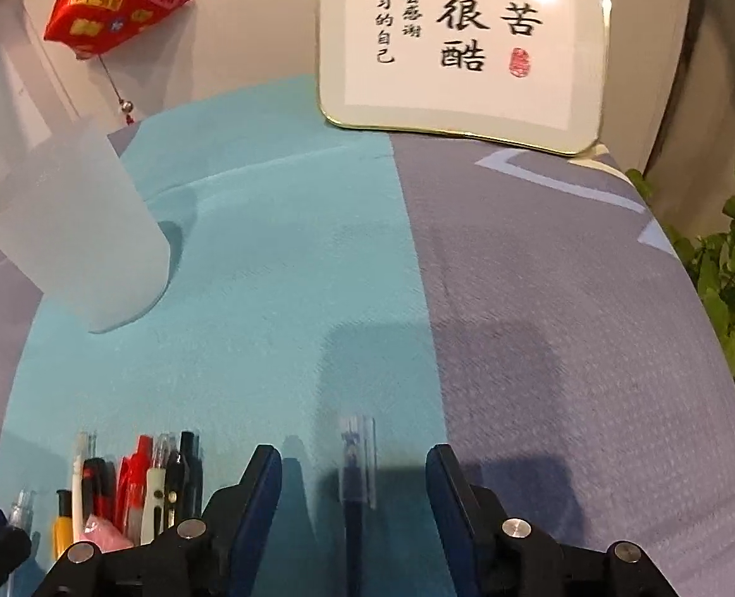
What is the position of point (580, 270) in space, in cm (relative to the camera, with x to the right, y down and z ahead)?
(10.1, -1.6, 16.7)

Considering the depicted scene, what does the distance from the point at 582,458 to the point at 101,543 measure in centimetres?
17.7

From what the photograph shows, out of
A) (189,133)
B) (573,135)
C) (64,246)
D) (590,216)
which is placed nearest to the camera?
(64,246)

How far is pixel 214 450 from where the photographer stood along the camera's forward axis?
133mm

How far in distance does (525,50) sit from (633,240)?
133 mm

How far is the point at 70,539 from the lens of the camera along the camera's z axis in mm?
105

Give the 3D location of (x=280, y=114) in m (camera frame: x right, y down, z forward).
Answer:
(-0.070, -0.155, 0.293)

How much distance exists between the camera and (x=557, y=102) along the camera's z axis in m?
0.206

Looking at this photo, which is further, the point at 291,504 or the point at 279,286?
the point at 279,286

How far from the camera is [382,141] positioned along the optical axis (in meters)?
0.245

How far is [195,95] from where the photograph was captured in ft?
1.773

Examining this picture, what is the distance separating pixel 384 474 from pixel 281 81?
37.3cm

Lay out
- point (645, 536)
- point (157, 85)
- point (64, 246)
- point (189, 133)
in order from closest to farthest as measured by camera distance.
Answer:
1. point (645, 536)
2. point (64, 246)
3. point (189, 133)
4. point (157, 85)

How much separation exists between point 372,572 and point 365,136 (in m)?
0.248

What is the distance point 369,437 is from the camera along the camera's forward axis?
132 millimetres

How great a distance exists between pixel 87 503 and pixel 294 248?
0.154 m

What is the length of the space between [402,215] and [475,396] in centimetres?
10.2

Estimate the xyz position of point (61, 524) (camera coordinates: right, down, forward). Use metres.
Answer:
(-0.134, 0.092, 0.108)

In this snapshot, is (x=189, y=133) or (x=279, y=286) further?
(x=189, y=133)

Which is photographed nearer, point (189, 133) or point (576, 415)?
point (576, 415)

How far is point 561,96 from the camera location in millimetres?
203

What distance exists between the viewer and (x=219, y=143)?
28.0 centimetres

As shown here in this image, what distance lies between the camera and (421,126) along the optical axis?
242 mm
